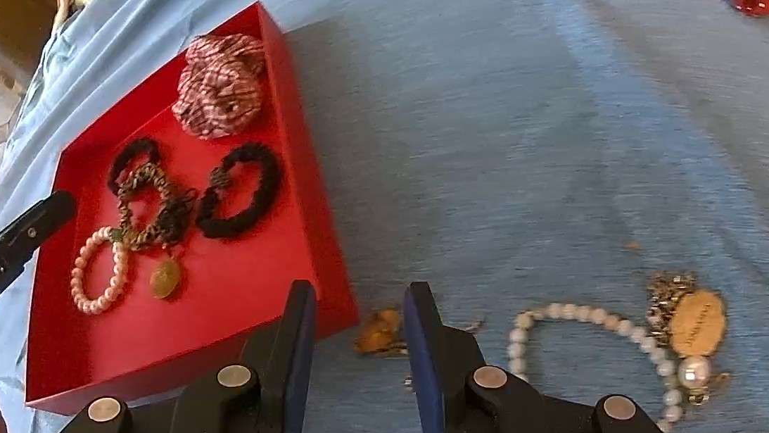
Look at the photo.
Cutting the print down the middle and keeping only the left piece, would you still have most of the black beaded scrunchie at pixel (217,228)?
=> yes
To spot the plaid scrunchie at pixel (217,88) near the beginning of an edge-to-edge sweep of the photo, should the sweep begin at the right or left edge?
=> left
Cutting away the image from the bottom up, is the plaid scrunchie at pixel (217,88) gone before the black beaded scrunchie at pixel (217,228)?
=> no
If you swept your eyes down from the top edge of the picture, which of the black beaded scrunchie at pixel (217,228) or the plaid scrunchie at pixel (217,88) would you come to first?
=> the plaid scrunchie
